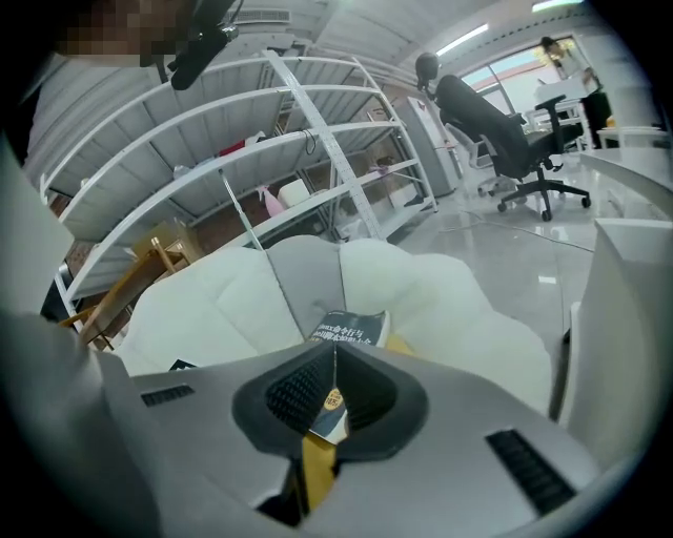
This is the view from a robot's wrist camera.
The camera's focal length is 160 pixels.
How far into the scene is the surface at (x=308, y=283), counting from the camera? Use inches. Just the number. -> 16.9
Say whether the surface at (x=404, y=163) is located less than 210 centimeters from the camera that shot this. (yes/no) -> Yes
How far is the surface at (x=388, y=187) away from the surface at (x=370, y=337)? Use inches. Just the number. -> 83.6
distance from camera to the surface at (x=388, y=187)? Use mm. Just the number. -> 1943
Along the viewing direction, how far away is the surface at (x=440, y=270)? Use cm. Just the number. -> 28.4
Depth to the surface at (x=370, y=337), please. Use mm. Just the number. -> 277
